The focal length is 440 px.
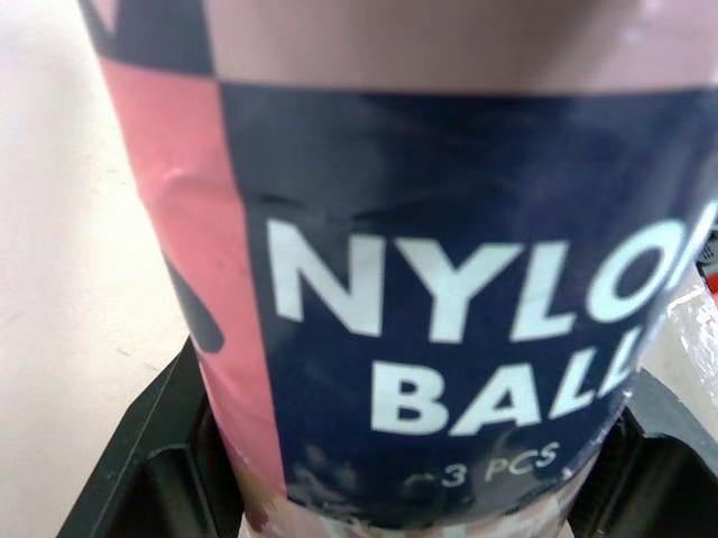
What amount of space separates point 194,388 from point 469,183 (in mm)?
52

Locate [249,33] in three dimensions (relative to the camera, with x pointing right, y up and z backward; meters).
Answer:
(-0.009, 0.018, -0.034)

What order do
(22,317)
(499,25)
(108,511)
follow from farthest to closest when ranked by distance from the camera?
1. (22,317)
2. (108,511)
3. (499,25)

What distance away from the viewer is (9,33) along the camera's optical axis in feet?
0.489

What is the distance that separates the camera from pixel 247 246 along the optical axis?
0.139 feet

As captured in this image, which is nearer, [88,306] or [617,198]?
[617,198]

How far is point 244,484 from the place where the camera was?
0.064 meters

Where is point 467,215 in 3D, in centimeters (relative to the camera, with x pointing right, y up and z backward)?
(0.9, 0.4, -3.8)

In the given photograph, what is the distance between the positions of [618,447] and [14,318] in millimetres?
141

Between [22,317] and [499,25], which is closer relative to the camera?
[499,25]

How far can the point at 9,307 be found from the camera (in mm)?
117

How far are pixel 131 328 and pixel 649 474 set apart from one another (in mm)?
121

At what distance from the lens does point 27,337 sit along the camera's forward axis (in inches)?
4.54

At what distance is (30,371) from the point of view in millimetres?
112

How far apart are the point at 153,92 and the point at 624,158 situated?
0.041m

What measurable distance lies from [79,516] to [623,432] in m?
0.072

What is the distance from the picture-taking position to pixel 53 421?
0.108 meters

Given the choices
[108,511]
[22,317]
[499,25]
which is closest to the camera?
[499,25]

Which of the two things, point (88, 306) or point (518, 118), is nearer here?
point (518, 118)

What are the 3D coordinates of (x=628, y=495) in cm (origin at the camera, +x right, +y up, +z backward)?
(3.8, -3.2, -6.1)

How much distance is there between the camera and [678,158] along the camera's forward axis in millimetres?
37

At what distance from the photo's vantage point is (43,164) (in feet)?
0.442
